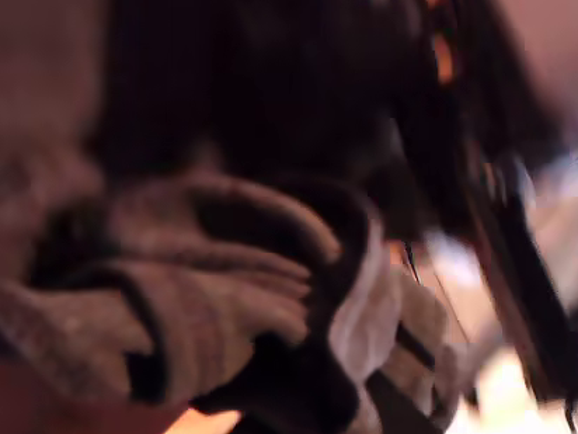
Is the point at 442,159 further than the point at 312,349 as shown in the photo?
Yes

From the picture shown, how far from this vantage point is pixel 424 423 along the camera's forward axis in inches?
3.81

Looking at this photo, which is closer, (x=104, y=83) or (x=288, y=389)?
(x=288, y=389)

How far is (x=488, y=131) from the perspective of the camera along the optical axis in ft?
0.542

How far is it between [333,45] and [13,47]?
0.306 feet

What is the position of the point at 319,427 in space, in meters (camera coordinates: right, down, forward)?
(0.005, 0.032, 0.094)

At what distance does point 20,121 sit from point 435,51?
0.391ft

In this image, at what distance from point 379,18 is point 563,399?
0.117 meters

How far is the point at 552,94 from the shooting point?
15.5 centimetres

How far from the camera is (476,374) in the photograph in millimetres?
325

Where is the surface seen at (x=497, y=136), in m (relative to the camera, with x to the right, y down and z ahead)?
(0.054, -0.021, 0.164)

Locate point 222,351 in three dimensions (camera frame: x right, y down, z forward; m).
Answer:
(-0.011, 0.022, 0.101)

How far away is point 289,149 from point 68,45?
7.5 centimetres

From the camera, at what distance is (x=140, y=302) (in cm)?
10.2

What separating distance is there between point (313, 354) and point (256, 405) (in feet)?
0.040

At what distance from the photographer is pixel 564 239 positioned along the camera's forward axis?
1.220 feet

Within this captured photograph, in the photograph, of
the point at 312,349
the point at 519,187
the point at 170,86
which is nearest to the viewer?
the point at 312,349

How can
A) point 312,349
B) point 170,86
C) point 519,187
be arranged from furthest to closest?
point 170,86 → point 519,187 → point 312,349

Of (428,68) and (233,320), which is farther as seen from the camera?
(428,68)

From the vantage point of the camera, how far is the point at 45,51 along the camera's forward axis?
0.646ft

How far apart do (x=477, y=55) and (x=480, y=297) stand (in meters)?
0.184

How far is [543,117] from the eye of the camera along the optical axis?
157mm

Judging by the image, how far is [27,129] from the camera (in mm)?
187
